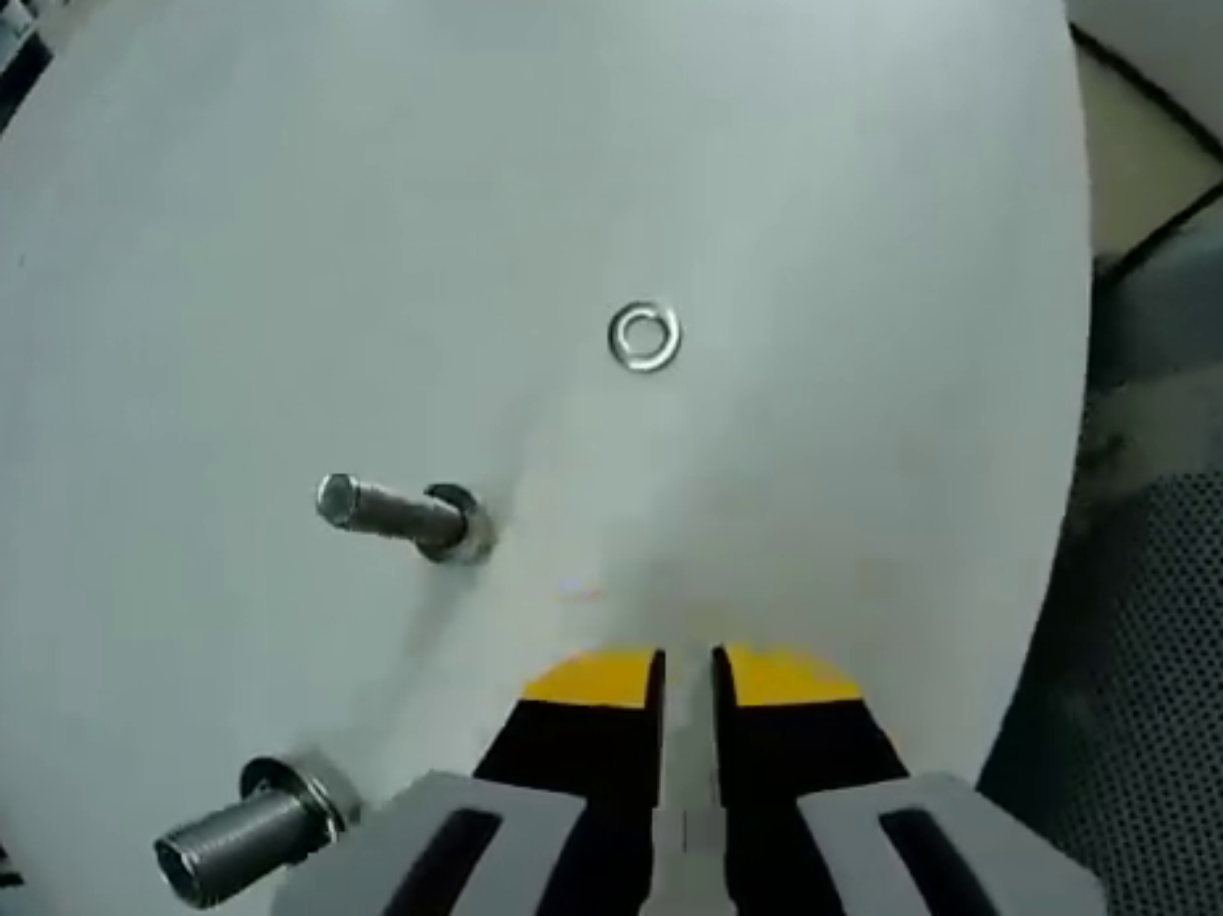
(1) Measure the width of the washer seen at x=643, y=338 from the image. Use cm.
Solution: It measures about 2.0 cm.
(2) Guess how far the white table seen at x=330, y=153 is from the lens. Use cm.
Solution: Roughly 17.0 cm.
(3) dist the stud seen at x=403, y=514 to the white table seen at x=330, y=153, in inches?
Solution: ~6.4 in
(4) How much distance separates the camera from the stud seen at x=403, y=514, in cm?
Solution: Somewhere near 9.6 cm.
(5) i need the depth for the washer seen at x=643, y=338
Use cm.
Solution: Roughly 15.2 cm.
